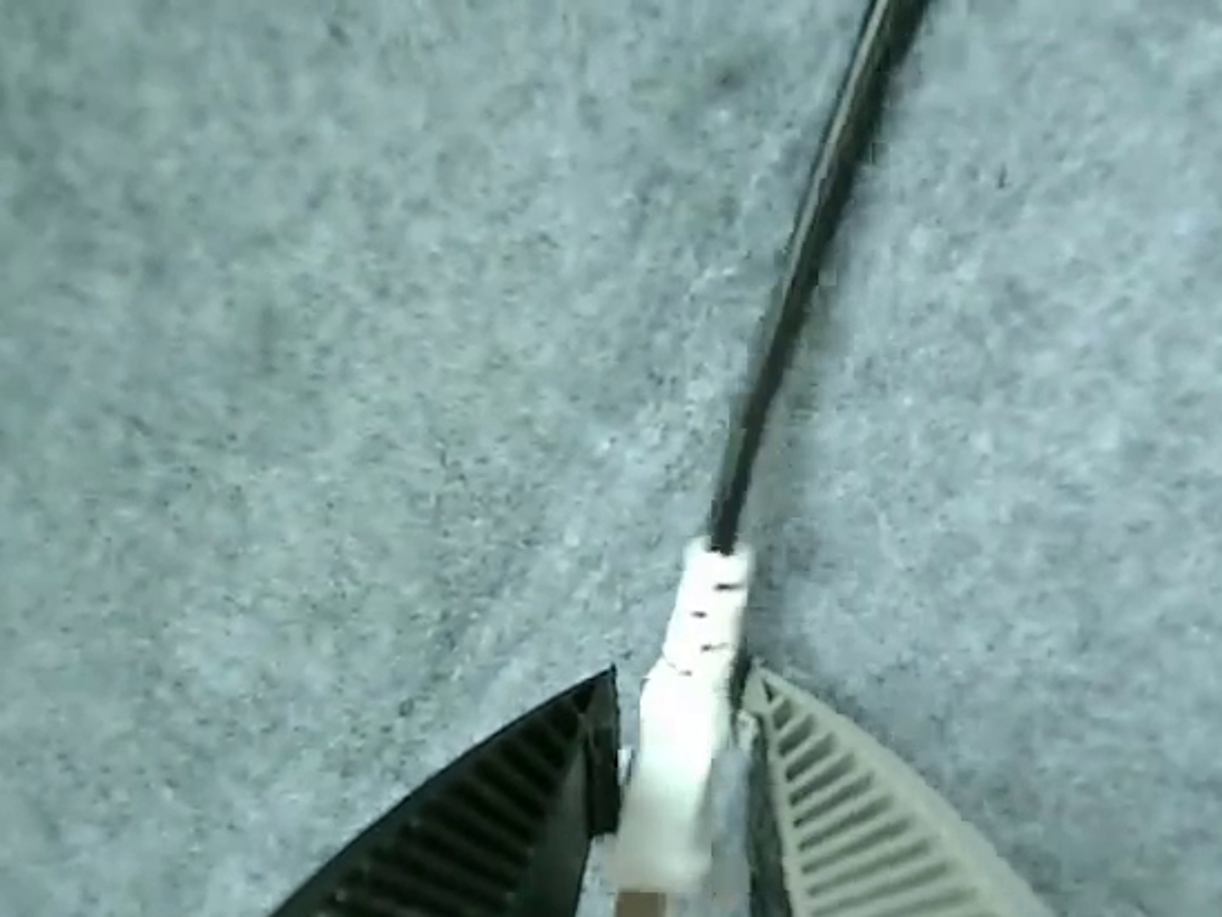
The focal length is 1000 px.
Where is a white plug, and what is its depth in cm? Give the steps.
Position in the image: (663, 837)
Edge pixels: (655, 892), (711, 553)
Size in pixels = √((711 − 655)² + (892 − 553)²) = 344 px
Actual size ≈ 4.1 cm
Depth = focal length × actual size ÷ size in pixels = 1000 × 4.1 ÷ 344 = 11.9 cm
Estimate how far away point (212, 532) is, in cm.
13.1
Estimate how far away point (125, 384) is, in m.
0.12
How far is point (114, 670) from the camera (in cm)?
14.3
